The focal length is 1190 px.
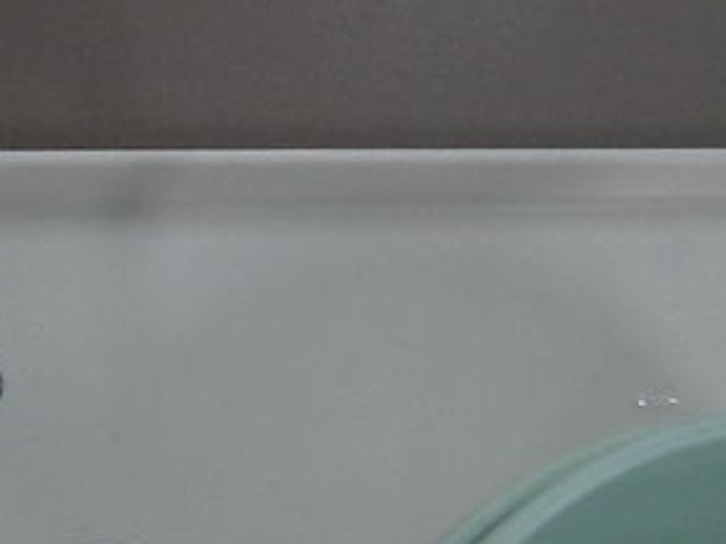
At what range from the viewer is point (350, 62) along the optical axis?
0.239m

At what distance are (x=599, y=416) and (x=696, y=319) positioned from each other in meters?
0.029

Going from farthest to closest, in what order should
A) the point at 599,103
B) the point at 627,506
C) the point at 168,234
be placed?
the point at 599,103
the point at 168,234
the point at 627,506

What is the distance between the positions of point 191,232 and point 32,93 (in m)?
0.040

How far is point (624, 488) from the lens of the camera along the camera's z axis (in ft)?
0.618

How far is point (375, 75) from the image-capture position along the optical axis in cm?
24.0

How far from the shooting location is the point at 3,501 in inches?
8.27

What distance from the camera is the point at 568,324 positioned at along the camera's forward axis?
240 millimetres

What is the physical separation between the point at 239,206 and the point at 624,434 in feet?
0.287

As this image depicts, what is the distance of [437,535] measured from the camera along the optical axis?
22.7 cm

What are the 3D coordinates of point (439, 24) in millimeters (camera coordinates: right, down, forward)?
(15, -50, 245)

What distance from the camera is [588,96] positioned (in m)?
0.250

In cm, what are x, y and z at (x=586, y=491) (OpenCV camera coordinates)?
(3.4, 3.4, 18.7)

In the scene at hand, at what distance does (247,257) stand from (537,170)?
0.060 meters

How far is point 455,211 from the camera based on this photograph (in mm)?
238

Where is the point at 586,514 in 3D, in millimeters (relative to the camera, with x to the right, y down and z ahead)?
(35, 38, 190)

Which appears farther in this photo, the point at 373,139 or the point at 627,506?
the point at 373,139

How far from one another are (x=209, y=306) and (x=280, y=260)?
0.017 meters

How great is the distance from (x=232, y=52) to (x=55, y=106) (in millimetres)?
36

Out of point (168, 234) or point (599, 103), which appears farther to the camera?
point (599, 103)

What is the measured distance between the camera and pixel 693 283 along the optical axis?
0.812 ft

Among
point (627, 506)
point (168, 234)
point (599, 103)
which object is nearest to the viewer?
point (627, 506)
